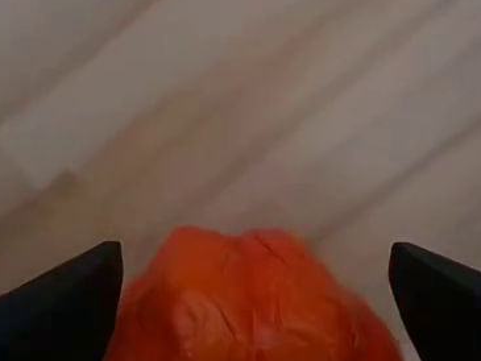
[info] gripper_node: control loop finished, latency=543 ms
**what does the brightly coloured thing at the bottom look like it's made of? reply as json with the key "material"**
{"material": "thin, crinkly plastic, by the look of it"}

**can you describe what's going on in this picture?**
it's a blurry close-up of a crinkly, shiny orange-red thing at the bottom, in front of a pale brown wood-look surface with diagonal planks. two dark gripper fingers come in from the left and right sides. it's not clear exactly what the orange-red thing is.

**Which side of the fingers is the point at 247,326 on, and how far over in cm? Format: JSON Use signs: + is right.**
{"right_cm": -0.5}

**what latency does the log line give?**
543 ms

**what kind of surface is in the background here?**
a wood-look surface with planks

